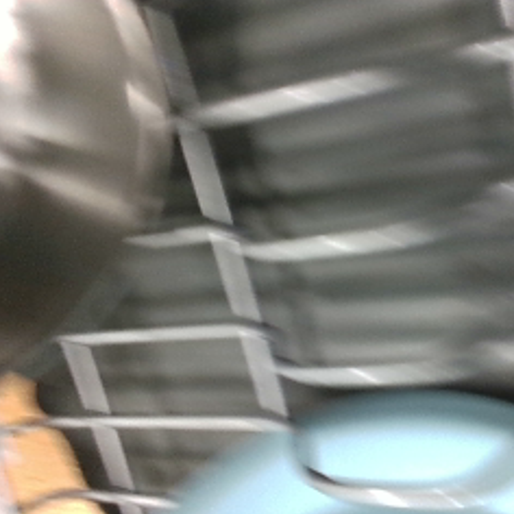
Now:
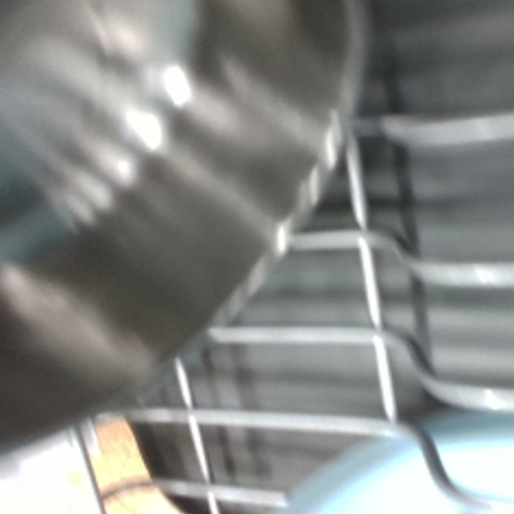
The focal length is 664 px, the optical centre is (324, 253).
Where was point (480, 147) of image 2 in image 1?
[320, 141]
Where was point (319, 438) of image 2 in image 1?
[225, 439]
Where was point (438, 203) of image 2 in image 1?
[293, 198]
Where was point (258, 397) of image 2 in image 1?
[167, 403]
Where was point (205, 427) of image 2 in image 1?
[125, 438]
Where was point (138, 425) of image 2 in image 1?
[64, 441]
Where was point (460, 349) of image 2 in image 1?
[332, 338]
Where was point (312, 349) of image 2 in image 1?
[208, 351]
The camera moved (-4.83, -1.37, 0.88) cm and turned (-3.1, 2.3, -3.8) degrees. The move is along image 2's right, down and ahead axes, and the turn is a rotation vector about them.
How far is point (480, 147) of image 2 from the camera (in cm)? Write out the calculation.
Match in image 1: (320, 141)
Lens distortion: small
Without the rotation = (320, 141) rotated by (3.1, -2.3, 3.8) degrees = (302, 103)
Disparity in x = 302 - 480 = -178 px
Pixels from centre = 302 - 324 = -22 px
Depth = (focal length * move right - pixels from centre * move ahead) / disparity = (664 * (-4.83) - (-22) * 0.88) / (-178) = (-3207.12 - (-19.36)) / (-178) = -3187.76 / (-178) = 17.9 cm
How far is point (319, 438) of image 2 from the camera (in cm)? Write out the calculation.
Match in image 1: (225, 439)
Lens distortion: small
Without the rotation = (225, 439) rotated by (3.1, -2.3, 3.8) degrees = (188, 394)
Disparity in x = 188 - 319 = -131 px
Pixels from centre = 188 - 324 = -136 px
Depth = (focal length * move right - pixels from centre * move ahead) / disparity = (664 * (-4.83) - (-136) * 0.88) / (-131) = (-3207.12 - (-119.68)) / (-131) = -3087.44 / (-131) = 23.6 cm
